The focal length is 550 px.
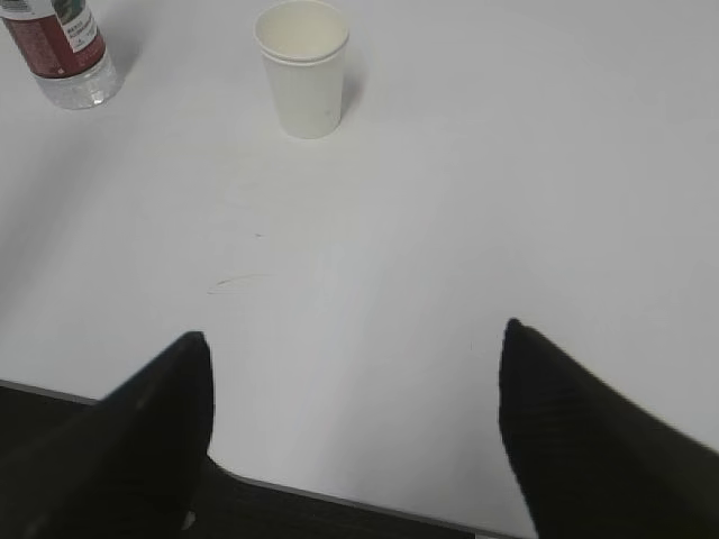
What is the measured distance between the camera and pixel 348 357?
0.366 metres

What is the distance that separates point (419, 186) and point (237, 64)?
22.1 cm

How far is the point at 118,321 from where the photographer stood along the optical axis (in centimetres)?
37.7

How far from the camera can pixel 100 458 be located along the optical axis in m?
0.072

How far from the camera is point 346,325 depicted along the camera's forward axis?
1.242ft

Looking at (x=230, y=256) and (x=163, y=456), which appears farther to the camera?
(x=230, y=256)

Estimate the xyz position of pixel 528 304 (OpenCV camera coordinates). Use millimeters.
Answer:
(117, 39, 390)

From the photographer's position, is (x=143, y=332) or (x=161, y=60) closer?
(x=143, y=332)

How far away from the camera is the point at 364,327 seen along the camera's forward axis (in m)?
0.378

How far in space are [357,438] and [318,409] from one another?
3.0cm

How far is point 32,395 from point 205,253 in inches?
5.55

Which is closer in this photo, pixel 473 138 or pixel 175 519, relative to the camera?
pixel 175 519

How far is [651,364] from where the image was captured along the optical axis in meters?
0.367

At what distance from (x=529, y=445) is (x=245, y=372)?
279 mm

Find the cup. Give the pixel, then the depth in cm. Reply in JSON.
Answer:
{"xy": [301, 67], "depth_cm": 40.4}

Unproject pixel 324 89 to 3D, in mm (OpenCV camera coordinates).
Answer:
(-30, -125, 430)

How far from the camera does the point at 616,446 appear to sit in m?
0.076

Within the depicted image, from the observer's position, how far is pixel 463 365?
1.195ft

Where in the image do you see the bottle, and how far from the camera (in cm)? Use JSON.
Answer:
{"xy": [62, 51], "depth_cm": 44.1}
